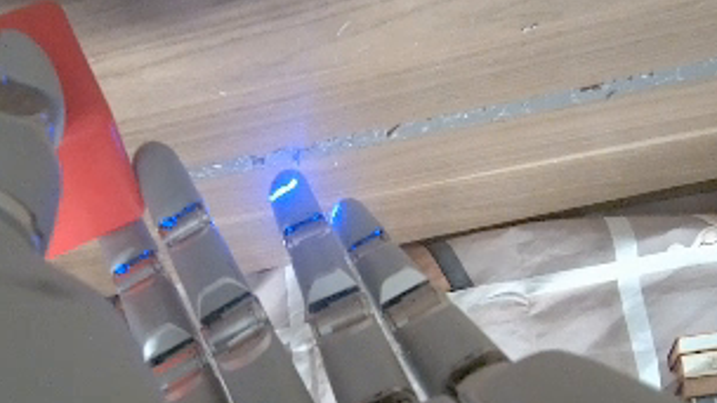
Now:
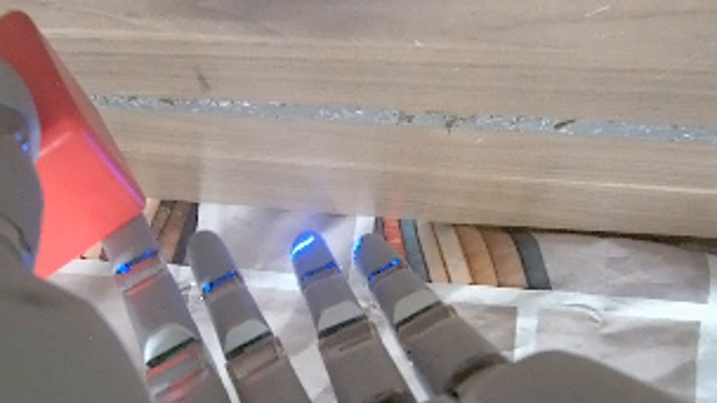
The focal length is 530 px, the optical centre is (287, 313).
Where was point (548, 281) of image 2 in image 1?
[469, 279]
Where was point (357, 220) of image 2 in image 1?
[285, 270]
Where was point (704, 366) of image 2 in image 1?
[632, 320]
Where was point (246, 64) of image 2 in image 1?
hidden
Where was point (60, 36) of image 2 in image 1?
out of view
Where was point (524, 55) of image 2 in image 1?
[317, 79]
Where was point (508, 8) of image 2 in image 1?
[274, 43]
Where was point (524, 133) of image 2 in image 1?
[369, 147]
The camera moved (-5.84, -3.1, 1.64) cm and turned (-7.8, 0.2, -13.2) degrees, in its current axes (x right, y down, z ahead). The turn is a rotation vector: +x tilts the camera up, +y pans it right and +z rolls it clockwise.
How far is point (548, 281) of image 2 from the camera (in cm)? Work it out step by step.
Same point in image 1: (469, 279)
Lens distortion: small
With the camera's turn undone = (469, 279) rotated by (7.8, -0.2, 13.2) degrees = (481, 249)
Parallax in x = 481 - 548 = -67 px
Pixels from centre = 481 - 287 = 194 px
Depth = (focal length * move right - pixels from centre * move ahead) / parallax = (530 * (-5.84) - 194 * 1.64) / (-67) = (-3095.2 - 318.16) / (-67) = -3413.36 / (-67) = 50.9 cm
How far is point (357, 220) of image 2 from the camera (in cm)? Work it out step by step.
Same point in image 1: (285, 270)
Lens distortion: small
With the camera's turn undone = (285, 270) rotated by (7.8, -0.2, 13.2) degrees = (302, 197)
Parallax in x = 302 - 357 = -55 px
Pixels from centre = 302 - 287 = 15 px
Depth = (focal length * move right - pixels from centre * move ahead) / parallax = (530 * (-5.84) - 15 * 1.64) / (-55) = (-3095.2 - 24.6) / (-55) = -3119.8 / (-55) = 56.7 cm
